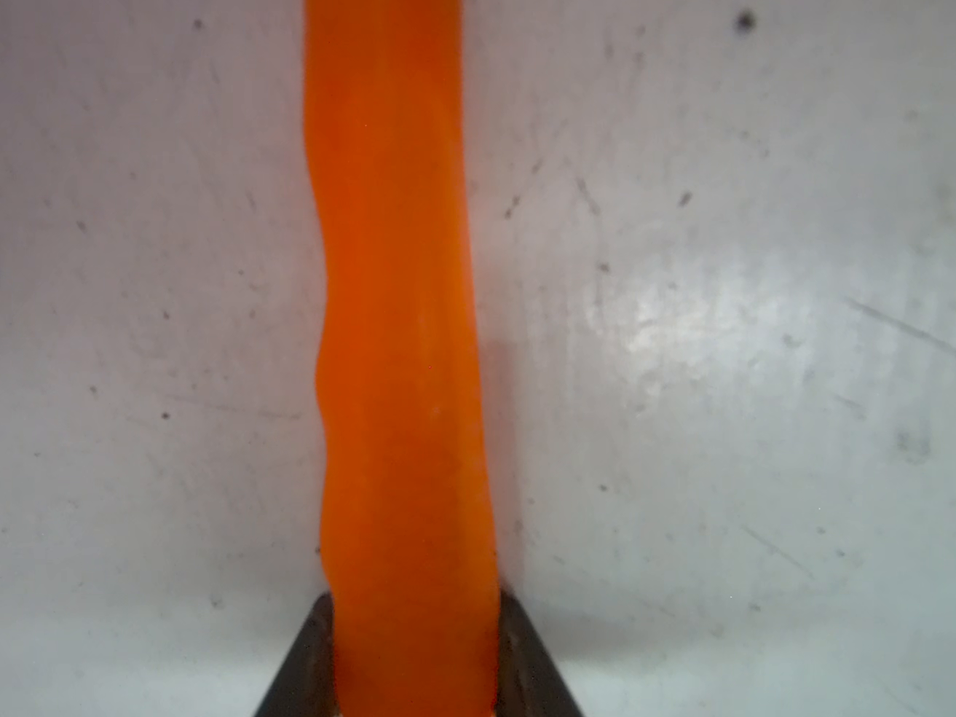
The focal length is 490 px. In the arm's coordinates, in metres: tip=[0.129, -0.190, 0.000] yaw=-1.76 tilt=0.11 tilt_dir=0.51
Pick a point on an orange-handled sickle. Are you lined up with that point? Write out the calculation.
Orange-handled sickle: pixel (434, 702)
Where the gripper would land: (409, 624)
Gap right in the picture ≈ 0.006 m
Gap up in the picture ≈ 0.002 m
Picture right, in the arm's axes = (cos(yaw), sin(yaw)) = (cos(-1.76), sin(-1.76)) = (-0.188, -0.982)
Picture up, in the arm's axes = (-sin(yaw), cos(yaw)) = (0.982, -0.188)
Move = gap right × picture right + gap up × picture up = 0.006 × (-0.188, -0.982) + 0.002 × (0.982, -0.188) = (0.001, -0.006) m
Target = tip + move = (0.129, -0.190) + (0.001, -0.006) = (0.130, -0.196) m
Distance to move = √(0.001² + (-0.006)²) = 0.006 m
Lined up (within 0.02 m)? 0.006 < 0.02, so yes
